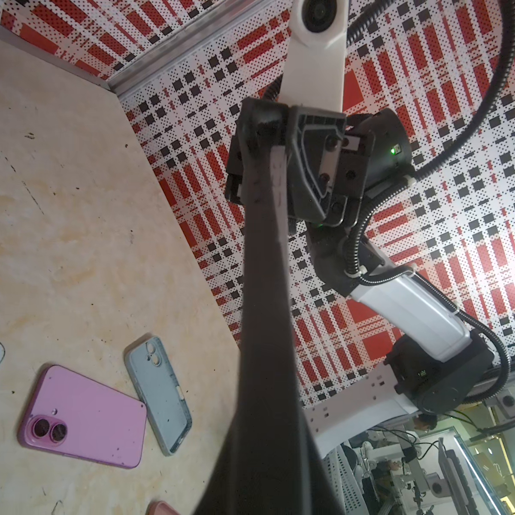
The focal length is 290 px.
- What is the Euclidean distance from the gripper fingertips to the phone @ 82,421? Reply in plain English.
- The phone @ 82,421 sits 31cm from the gripper's fingertips.
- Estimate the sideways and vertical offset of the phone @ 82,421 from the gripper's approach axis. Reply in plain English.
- Move the gripper 20cm to the left and 20cm down.
